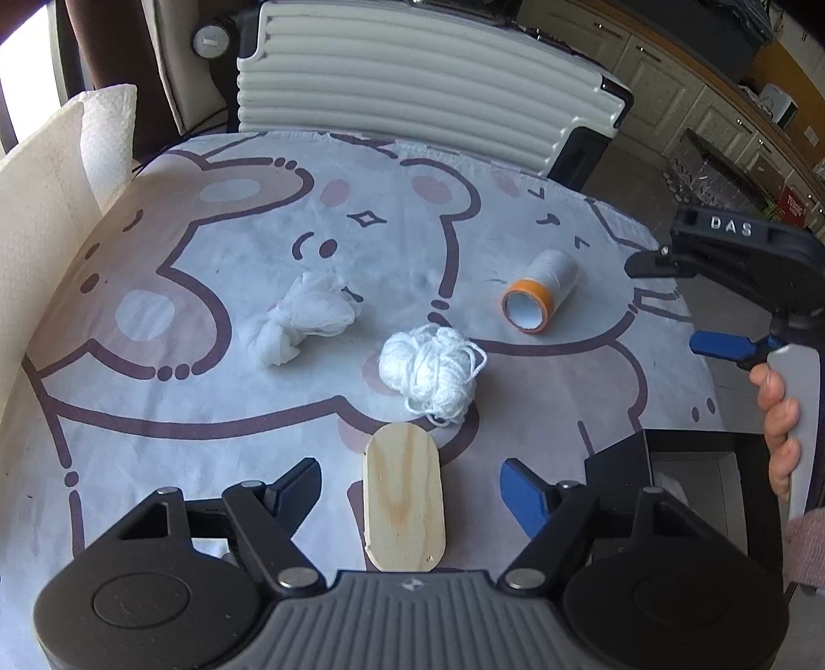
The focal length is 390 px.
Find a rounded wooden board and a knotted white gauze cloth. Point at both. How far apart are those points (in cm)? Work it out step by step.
Rounded wooden board: pixel (405, 511), depth ≈ 20.7 cm
Knotted white gauze cloth: pixel (310, 320), depth ≈ 23.5 cm
Gap in the image plane ≈ 12.6 cm
Depth gap = 23.5 - 20.7 = 2.8 cm
Distance = √(gap in the image plane² + depth gap²) = √(12.6² + 2.8²) = 12.9 cm
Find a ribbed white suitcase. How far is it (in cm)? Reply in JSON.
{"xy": [413, 88], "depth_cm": 35.2}
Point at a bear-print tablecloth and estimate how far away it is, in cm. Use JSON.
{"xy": [155, 392], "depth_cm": 22.9}
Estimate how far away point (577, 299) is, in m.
0.353
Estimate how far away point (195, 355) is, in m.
0.248
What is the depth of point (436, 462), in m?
0.225
